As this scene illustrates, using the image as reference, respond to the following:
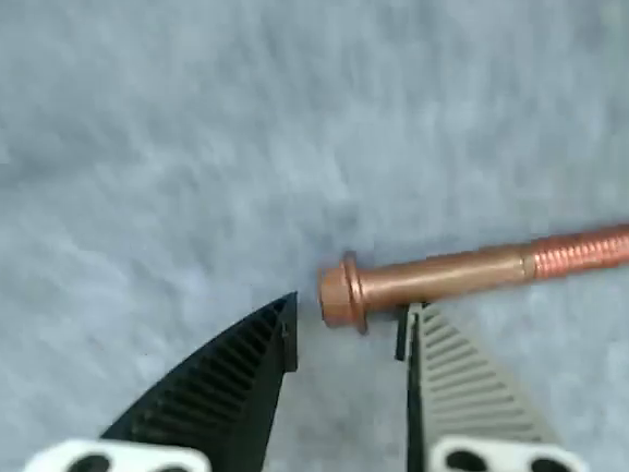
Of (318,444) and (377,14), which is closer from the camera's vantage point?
(377,14)

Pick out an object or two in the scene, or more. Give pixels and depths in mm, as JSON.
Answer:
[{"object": "worktop", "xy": [192, 135], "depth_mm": 106}, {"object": "bolt", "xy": [486, 270], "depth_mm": 114}]

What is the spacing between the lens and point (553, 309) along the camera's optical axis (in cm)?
12.2

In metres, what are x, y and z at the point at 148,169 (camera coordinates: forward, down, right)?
(0.110, -0.015, -0.037)

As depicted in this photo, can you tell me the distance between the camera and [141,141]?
107mm

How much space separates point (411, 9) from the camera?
9.5cm

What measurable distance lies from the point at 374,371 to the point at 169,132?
0.259 ft

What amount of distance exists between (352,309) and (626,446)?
92 millimetres

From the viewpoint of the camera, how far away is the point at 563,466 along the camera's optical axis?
0.074 meters

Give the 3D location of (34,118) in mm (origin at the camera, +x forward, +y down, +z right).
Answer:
(106, -25, -59)

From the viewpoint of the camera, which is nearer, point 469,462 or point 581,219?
point 469,462

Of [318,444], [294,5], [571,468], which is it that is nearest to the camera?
[571,468]

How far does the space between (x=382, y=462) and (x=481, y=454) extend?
7.6cm

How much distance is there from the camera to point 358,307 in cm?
11.6

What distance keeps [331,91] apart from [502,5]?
0.036 meters

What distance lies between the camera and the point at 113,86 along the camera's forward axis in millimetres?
102

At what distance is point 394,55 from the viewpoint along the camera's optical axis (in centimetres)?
9.8

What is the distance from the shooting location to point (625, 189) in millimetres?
109
